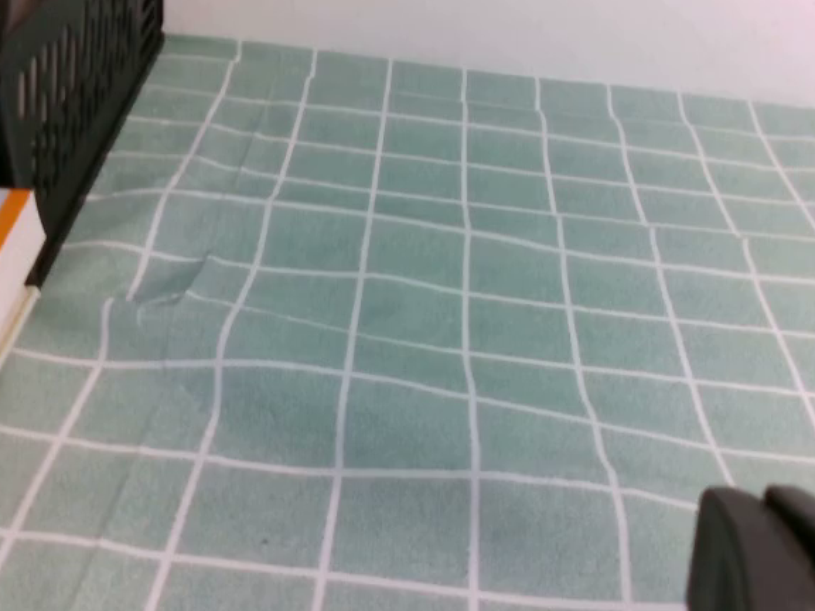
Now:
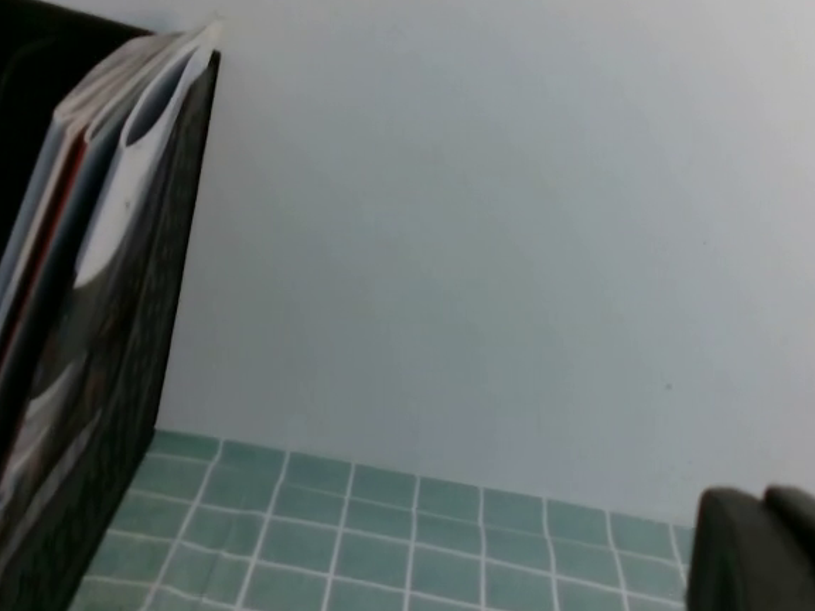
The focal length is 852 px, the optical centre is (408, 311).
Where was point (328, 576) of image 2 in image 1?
[376, 153]
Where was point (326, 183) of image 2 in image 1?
out of view
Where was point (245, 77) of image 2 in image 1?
out of view
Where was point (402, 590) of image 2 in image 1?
[459, 164]
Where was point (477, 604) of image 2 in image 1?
[542, 173]
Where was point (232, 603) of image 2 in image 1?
[275, 173]
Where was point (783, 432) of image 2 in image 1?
out of view
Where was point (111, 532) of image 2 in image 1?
[130, 118]
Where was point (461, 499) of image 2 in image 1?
[515, 90]
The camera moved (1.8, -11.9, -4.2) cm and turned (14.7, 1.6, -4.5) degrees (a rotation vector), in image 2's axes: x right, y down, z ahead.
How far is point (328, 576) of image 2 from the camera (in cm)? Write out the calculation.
Match in image 1: (376, 153)
Lens distortion: small
Corrected for the turn = (376, 153) rotated by (-14.7, -1.6, 4.5) degrees = (356, 370)
Parallax in y = 370 - 576 = -206 px
Pixels from centre = 370 - 311 = 59 px
Depth = (focal length × move down - pixels from centre × move ahead) / parallax = (852 × (-11.9) - 59 × (-4.2)) / (-206) = (-10138.8 - (-247.8)) / (-206) = -9891 / (-206) = 48.0 cm
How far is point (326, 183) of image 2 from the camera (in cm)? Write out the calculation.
Match in image 1: out of view, so can't triangulate
Estimated depth ≈ 49.4 cm
